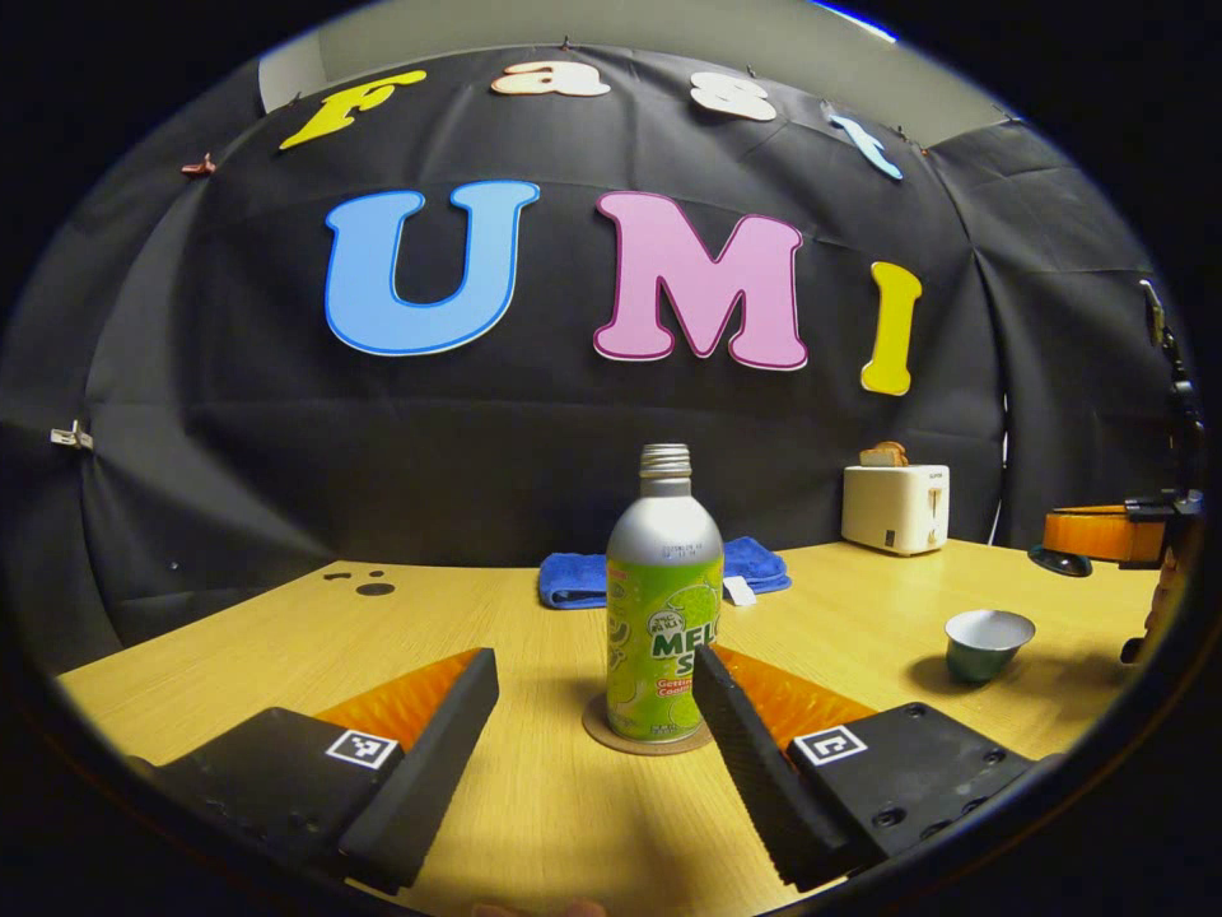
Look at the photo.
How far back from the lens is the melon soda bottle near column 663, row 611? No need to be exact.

about 16 cm

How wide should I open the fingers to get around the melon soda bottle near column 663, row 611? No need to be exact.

about 5 cm

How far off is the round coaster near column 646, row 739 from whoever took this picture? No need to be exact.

about 16 cm

